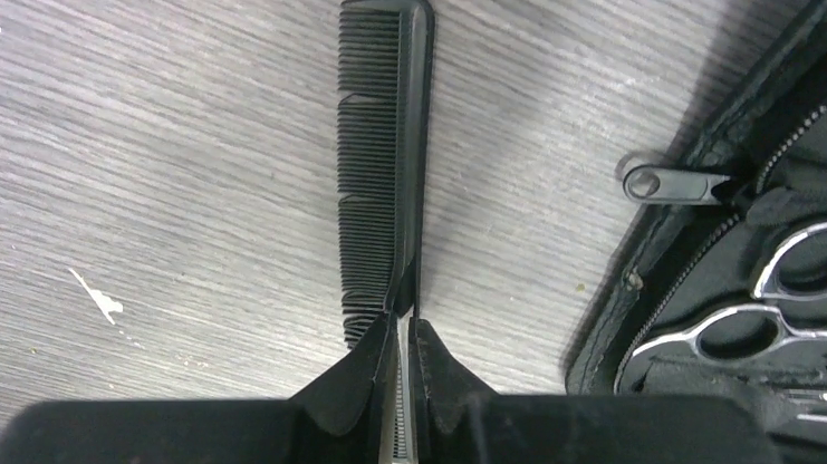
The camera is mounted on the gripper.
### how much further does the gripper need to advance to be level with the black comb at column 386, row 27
1.1 inches

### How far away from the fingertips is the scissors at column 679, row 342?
3.4 inches

